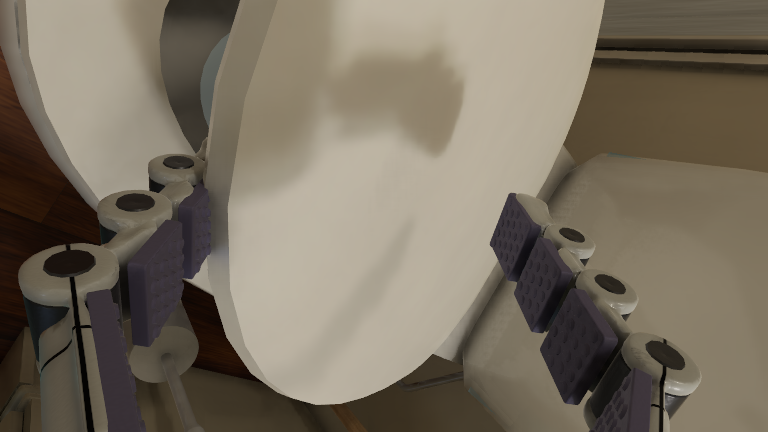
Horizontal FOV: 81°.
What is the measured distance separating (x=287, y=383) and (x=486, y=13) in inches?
6.75

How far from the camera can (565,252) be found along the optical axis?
0.127 meters

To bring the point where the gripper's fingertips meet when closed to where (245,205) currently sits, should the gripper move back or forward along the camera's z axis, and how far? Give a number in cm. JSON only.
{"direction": "back", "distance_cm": 3.1}

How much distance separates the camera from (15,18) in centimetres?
24.7

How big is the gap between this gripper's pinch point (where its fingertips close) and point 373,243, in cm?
3.7

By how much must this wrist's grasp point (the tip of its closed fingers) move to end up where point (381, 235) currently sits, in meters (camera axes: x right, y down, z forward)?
(0.001, 0.010, 0.037)

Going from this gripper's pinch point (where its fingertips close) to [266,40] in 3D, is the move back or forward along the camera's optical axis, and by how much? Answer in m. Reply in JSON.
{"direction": "back", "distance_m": 0.049}

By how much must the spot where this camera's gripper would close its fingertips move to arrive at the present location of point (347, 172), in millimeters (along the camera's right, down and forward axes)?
(-9, -12, -7)

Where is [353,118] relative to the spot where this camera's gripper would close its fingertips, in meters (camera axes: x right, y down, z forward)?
(-0.007, -0.027, -0.018)

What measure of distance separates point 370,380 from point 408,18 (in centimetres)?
23.3

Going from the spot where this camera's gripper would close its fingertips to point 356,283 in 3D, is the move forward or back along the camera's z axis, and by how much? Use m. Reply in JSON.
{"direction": "forward", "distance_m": 0.042}

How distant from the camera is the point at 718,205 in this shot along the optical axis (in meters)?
0.443

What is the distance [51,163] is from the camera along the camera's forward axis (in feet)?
2.039

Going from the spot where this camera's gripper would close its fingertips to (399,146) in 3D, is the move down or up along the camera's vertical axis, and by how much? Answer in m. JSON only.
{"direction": "up", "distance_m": 0.023}

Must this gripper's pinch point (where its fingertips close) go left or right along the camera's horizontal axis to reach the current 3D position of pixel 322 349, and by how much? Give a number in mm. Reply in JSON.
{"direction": "left", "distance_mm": 25}

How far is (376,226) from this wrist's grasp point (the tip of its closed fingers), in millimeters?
29

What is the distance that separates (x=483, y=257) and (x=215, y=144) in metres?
0.322

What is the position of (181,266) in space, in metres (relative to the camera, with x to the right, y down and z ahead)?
(-0.048, 0.012, 0.106)

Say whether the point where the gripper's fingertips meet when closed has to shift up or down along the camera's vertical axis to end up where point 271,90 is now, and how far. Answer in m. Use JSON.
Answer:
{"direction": "up", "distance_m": 0.028}

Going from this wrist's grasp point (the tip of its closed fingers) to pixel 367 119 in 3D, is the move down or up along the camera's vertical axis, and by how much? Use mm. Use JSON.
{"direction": "up", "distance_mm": 28}
